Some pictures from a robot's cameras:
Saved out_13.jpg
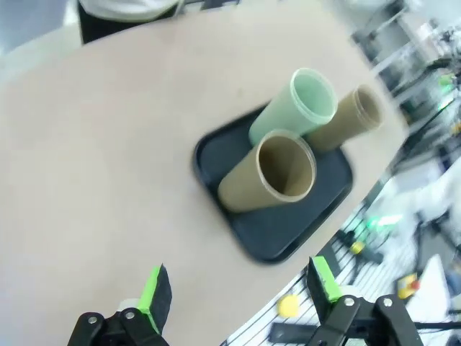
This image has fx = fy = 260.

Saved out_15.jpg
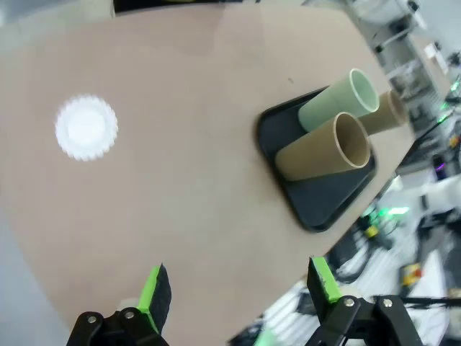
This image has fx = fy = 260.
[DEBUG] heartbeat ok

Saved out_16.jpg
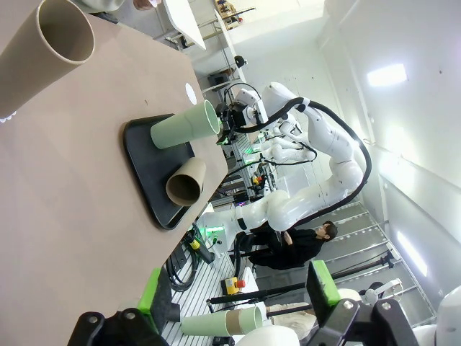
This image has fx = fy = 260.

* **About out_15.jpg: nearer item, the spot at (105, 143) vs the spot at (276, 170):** the spot at (105, 143)
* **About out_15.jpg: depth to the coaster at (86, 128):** 344 mm
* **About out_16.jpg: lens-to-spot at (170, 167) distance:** 686 mm
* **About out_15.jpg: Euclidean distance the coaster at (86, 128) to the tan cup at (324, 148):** 350 mm
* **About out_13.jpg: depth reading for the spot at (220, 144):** 467 mm
